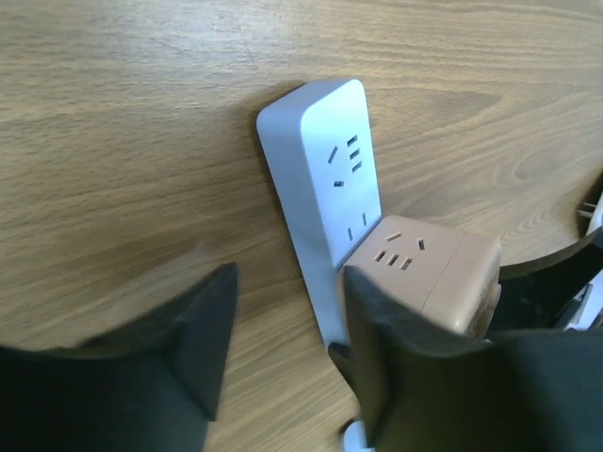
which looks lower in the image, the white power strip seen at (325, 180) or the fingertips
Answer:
the fingertips
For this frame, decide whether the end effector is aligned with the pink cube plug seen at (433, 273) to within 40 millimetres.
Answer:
no
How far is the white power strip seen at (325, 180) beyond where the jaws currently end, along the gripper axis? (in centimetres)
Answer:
2.9
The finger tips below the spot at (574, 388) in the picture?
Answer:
no
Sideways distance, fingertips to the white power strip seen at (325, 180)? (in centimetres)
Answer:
right: 1.5
